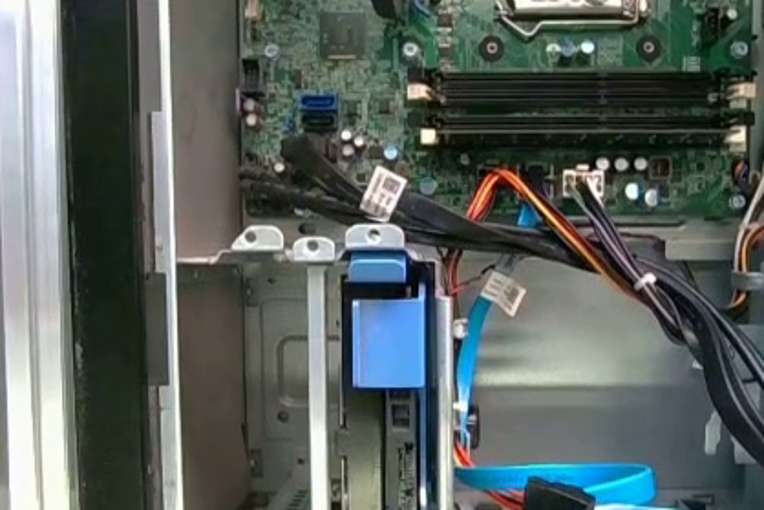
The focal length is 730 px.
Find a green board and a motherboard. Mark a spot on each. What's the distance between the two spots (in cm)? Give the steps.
Green board: pixel (317, 37), depth ≈ 34.3 cm
Motherboard: pixel (454, 19), depth ≈ 34.2 cm
Gap across the image ≈ 6.6 cm
Depth gap = 34.3 - 34.2 = 0.1 cm
Distance = √(gap across the image² + depth gap²) = √(6.6² + 0.1²) = 6.6 cm
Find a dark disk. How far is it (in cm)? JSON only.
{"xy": [490, 46], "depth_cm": 34.2}
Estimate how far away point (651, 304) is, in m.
0.298
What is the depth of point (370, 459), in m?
0.220
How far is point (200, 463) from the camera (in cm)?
27.9
